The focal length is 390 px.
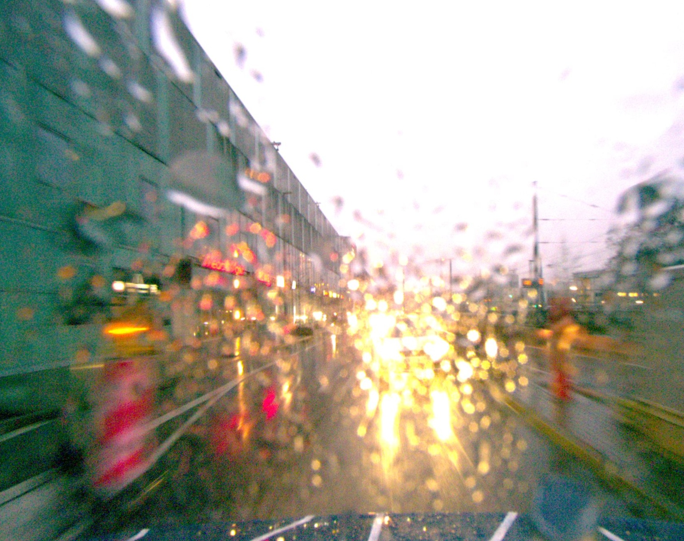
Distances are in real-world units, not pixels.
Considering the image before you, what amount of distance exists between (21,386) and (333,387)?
971 centimetres

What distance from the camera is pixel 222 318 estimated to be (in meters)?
25.9

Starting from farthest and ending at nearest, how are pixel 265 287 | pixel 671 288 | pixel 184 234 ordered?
1. pixel 671 288
2. pixel 265 287
3. pixel 184 234

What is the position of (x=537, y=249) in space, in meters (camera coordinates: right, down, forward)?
(13.09, -1.42, 25.16)

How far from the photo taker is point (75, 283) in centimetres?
1480

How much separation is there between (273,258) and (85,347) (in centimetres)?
2294

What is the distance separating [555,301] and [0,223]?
62392mm

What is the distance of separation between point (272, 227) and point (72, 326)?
78.6 feet

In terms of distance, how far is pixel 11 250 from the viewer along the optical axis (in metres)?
12.7

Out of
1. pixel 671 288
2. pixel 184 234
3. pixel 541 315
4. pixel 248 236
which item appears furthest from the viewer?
pixel 671 288

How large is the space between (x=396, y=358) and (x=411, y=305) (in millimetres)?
1462

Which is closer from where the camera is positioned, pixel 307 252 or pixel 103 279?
pixel 103 279

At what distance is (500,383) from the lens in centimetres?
775

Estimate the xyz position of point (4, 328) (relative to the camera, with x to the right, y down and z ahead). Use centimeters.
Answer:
(-955, 175, 1218)

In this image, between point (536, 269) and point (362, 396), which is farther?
point (536, 269)

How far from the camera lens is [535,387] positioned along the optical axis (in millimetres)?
8432

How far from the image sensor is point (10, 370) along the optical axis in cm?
1218

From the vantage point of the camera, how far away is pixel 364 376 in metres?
10.8

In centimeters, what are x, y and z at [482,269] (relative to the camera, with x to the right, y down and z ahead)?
(1492, -2, 3998)

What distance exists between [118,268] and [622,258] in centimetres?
6964

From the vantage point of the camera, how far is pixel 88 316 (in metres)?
15.2

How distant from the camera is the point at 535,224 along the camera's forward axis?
25.4 m

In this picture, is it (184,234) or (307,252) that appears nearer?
(184,234)
